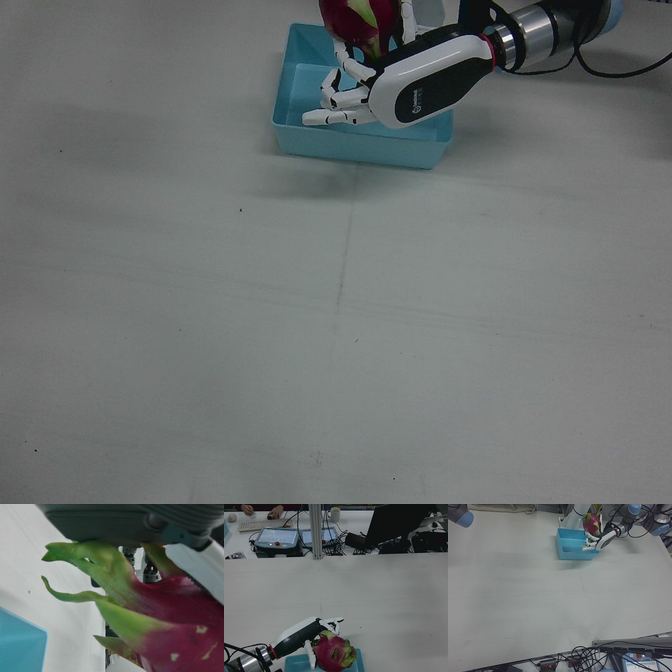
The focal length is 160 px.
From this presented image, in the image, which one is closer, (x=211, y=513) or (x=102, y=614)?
(x=211, y=513)

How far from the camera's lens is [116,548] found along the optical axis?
12.5 centimetres

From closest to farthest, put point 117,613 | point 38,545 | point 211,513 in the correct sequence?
point 211,513 < point 117,613 < point 38,545

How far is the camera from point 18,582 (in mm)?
374

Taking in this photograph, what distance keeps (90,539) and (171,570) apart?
0.203 ft

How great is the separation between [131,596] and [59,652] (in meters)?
0.501

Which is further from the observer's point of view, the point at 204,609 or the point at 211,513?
the point at 204,609

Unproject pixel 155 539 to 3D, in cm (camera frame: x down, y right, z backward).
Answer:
(-3.2, 2.9, -10.8)

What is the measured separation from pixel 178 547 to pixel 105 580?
0.192ft

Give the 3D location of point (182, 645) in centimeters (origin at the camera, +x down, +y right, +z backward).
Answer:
(3.1, 3.7, -8.6)

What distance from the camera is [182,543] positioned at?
0.073 m

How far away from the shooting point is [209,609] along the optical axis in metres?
0.089

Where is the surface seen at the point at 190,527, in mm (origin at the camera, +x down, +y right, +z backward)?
(-23, 30, -61)

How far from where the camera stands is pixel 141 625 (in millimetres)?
93

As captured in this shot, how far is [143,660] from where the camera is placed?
124 millimetres

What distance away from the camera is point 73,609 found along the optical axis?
2.214ft

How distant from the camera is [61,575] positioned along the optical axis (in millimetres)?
597

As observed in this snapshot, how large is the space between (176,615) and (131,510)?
63 mm

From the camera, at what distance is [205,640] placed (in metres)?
0.084

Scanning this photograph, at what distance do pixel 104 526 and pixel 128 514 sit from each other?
0.020 meters

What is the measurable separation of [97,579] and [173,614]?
6.0 cm

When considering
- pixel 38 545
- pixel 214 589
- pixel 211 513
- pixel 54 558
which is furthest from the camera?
pixel 38 545

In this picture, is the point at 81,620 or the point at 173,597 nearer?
the point at 173,597
